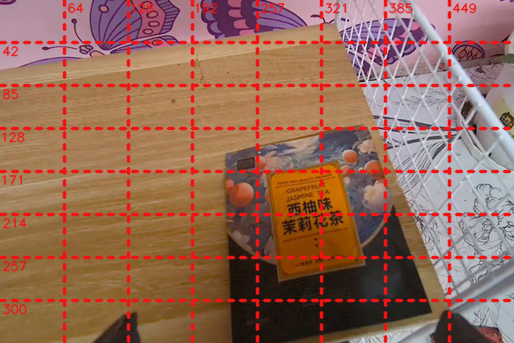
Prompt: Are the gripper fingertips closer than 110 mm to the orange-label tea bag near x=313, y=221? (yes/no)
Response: Yes.

